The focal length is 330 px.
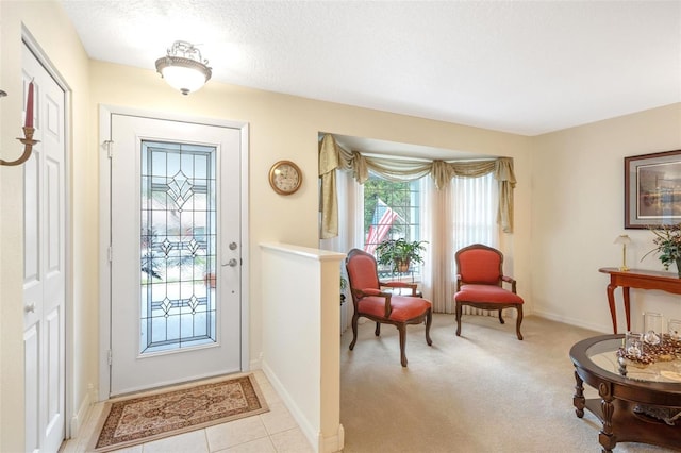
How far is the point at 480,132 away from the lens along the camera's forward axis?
4.15m

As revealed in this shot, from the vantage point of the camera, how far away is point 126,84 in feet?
8.01

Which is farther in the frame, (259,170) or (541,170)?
(541,170)

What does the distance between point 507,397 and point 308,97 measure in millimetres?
2970

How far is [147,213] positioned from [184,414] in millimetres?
1458

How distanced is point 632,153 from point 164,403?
4987 millimetres

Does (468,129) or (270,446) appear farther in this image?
(468,129)

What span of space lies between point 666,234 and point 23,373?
488 centimetres

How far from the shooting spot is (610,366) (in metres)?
1.93

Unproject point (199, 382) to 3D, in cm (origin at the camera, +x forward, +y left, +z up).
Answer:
(262, 112, -124)

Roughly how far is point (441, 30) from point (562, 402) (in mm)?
2632

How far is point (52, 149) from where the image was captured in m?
1.74

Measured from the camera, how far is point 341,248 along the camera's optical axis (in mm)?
3932

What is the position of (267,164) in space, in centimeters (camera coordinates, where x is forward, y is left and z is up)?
(291, 64, 55)

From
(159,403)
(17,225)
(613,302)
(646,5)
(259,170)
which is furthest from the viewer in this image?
(613,302)

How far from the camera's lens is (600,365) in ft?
6.38

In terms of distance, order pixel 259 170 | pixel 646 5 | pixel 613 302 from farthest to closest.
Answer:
pixel 613 302, pixel 259 170, pixel 646 5

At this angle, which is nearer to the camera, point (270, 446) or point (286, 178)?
point (270, 446)

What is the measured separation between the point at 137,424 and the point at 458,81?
3.40 meters

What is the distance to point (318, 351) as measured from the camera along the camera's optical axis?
182 cm

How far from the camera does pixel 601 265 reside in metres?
3.79

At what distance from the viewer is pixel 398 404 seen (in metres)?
2.31

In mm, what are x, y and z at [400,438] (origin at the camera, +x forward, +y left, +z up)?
(1954, -357, -1260)
